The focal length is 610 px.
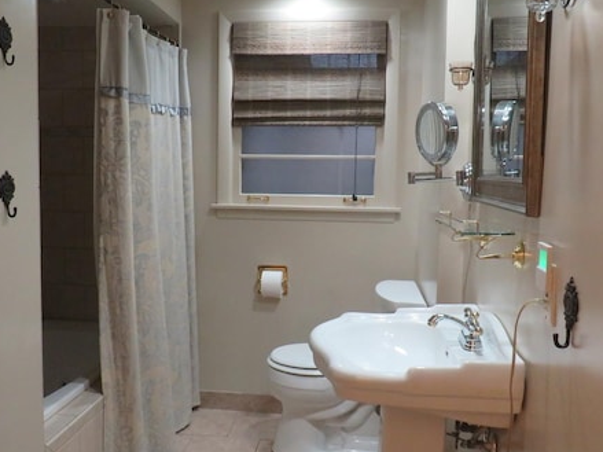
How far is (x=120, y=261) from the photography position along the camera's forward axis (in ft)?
7.99

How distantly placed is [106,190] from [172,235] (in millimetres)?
576

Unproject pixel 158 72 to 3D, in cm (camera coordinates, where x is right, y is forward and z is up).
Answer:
(-66, 281, 70)

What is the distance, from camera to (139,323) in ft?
8.57

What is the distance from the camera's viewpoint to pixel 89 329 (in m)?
3.53

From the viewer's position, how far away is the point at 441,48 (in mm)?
2539

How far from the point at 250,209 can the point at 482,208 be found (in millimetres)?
1600

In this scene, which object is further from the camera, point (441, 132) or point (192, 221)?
point (192, 221)

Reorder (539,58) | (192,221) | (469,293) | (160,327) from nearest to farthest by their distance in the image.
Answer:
(539,58)
(469,293)
(160,327)
(192,221)

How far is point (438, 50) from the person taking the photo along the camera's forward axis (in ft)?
8.77

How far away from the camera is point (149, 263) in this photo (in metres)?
2.62

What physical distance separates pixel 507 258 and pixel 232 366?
7.17ft

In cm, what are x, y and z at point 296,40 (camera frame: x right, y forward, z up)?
(-3, 328, 98)

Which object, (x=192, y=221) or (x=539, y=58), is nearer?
(x=539, y=58)

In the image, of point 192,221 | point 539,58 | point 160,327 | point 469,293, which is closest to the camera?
point 539,58

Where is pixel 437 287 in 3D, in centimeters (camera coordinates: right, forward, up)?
(56, 254, -25)

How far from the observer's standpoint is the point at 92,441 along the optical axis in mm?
2357

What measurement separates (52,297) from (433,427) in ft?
8.74

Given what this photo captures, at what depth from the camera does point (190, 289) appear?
3228 mm

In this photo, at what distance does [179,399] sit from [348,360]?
1739mm

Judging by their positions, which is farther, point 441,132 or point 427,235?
point 427,235

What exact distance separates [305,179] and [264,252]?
18.4 inches

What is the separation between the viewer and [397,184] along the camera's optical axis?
11.0 ft
